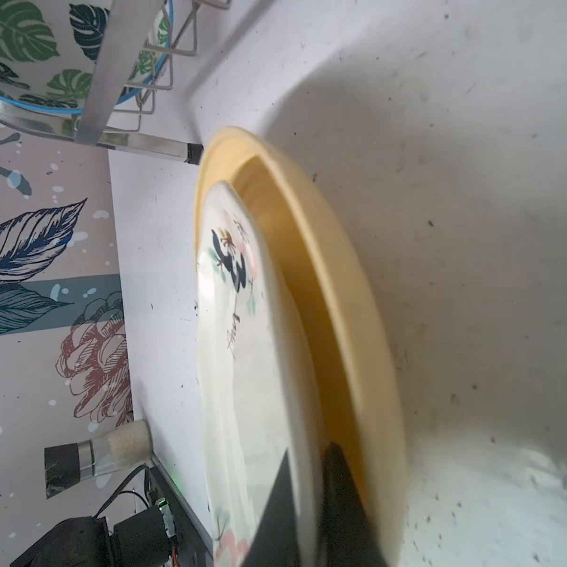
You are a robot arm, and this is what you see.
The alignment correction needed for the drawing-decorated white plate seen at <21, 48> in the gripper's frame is 17.0 cm to the left and 11.7 cm up.
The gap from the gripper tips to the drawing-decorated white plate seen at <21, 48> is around 26.4 cm.
